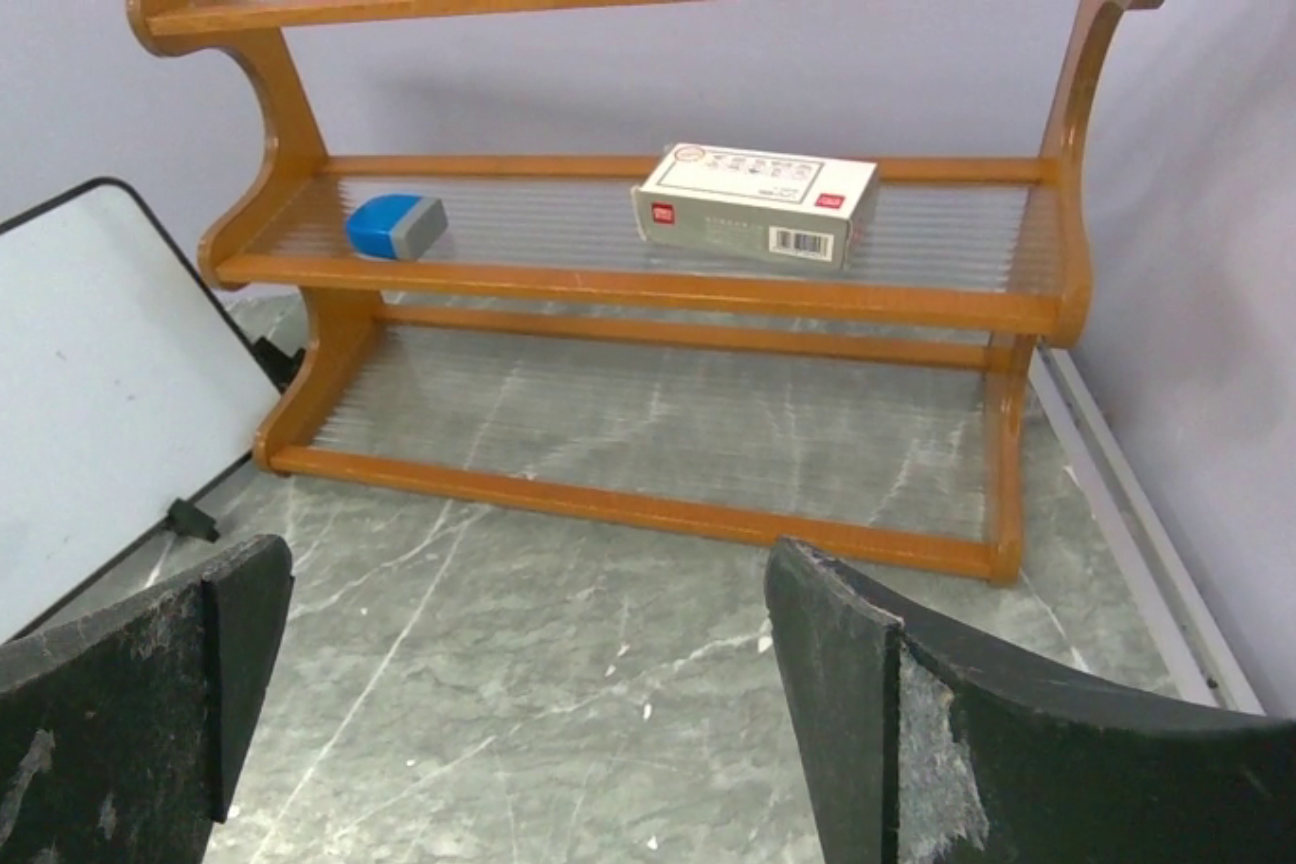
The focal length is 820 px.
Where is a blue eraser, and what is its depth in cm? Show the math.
Position in the image: (400, 222)
Edge pixels: (347, 227), (446, 227)
Apparent size = 446 - 347 = 99 px
Real size ≈ 5.9 cm
Distance from the camera = focal length * real size / apparent size = 820 * 5.9 / 99 = 48.9 cm
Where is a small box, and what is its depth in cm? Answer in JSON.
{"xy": [770, 207], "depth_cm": 41.0}
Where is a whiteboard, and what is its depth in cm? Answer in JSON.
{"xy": [27, 393], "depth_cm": 55.8}
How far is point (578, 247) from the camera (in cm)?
47.7
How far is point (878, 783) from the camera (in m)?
0.098
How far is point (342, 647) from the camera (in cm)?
49.6
